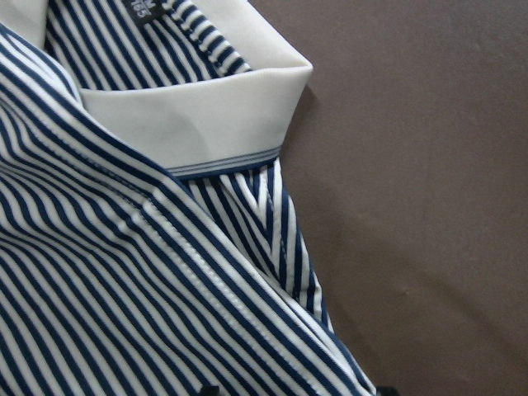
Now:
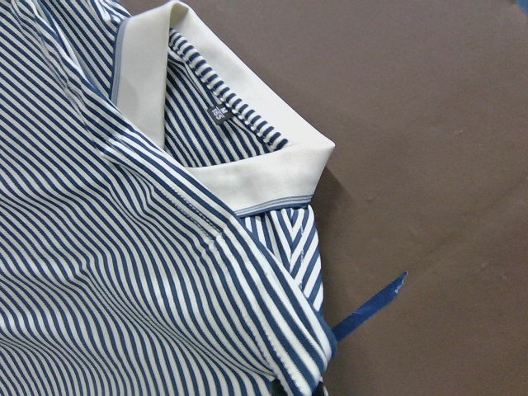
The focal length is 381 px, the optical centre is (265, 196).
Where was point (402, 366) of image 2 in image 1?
out of view
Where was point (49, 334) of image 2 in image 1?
out of view
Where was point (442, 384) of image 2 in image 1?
out of view
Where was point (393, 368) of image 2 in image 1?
out of view
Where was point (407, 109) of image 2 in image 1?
out of view
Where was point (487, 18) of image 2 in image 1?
out of view
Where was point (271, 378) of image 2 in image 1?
out of view
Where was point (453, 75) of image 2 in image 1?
out of view
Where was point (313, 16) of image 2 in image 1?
out of view
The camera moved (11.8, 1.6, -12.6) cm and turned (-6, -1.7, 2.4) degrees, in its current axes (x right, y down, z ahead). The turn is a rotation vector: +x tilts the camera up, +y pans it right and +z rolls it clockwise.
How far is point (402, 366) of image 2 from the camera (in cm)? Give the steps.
In image 1: out of view, so can't triangulate
Depth ≈ 26.5 cm
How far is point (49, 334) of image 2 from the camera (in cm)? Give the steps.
In image 1: out of view, so can't triangulate
Depth ≈ 26.8 cm
